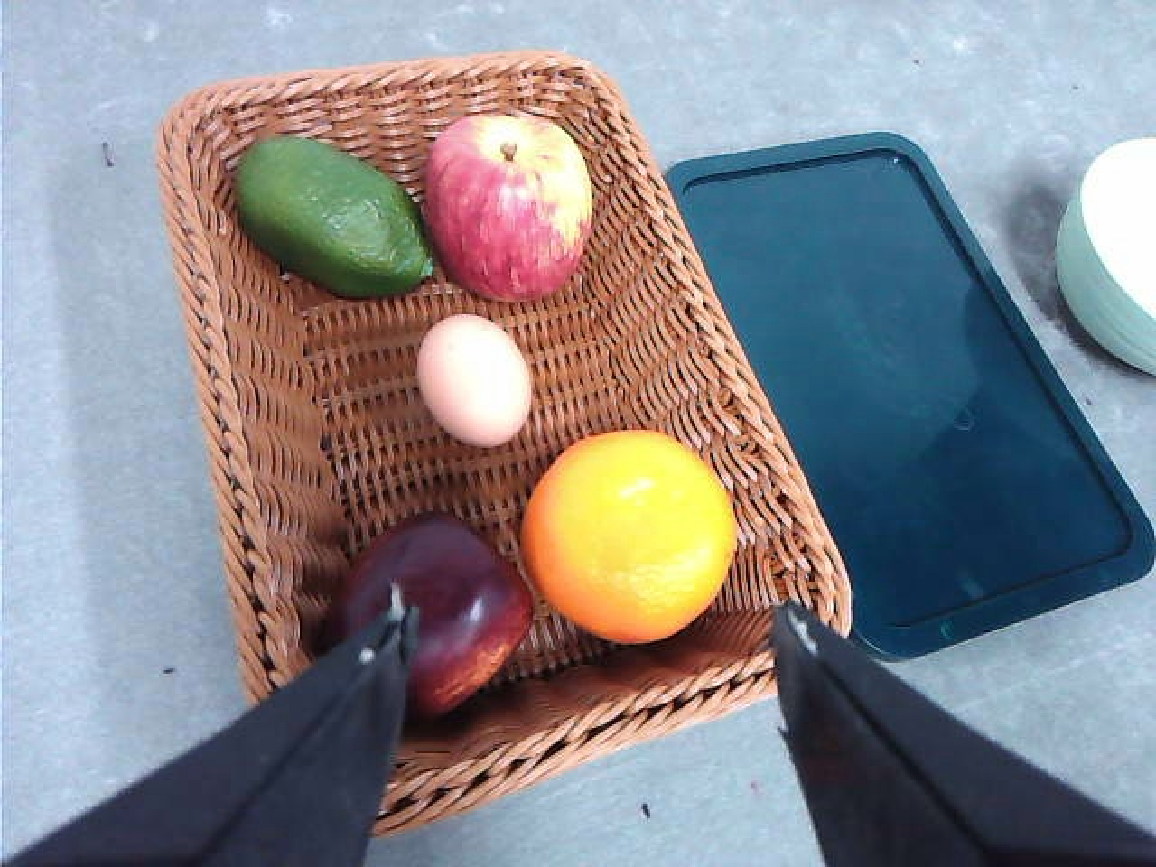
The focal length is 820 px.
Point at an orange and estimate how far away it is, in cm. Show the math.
Position in the image: (627, 524)
Edges: (572, 620), (687, 449)
Apparent size = sqrt((687 - 572)^2 + (620 - 449)^2) = 206 px
Actual size: about 7.3 cm
Depth = focal length * actual size / apparent size = 820 * 7.3 / 206 = 29.1 cm
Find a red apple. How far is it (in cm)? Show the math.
Position in the image: (508, 181)
Edges: (508, 116), (508, 298)
Apparent size = 298 - 116 = 182 px
Actual size: about 7.5 cm
Depth = focal length * actual size / apparent size = 820 * 7.5 / 182 = 33.8 cm
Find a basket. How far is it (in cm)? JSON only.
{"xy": [327, 447], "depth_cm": 33.9}
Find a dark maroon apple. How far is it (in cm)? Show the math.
Position in the image: (475, 604)
Edges: (362, 556), (497, 667)
Apparent size = sqrt((497 - 362)^2 + (667 - 556)^2) = 175 px
Actual size: about 5.7 cm
Depth = focal length * actual size / apparent size = 820 * 5.7 / 175 = 26.7 cm
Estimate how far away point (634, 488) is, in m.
0.28
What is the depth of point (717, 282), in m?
0.41
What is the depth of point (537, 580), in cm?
28.9
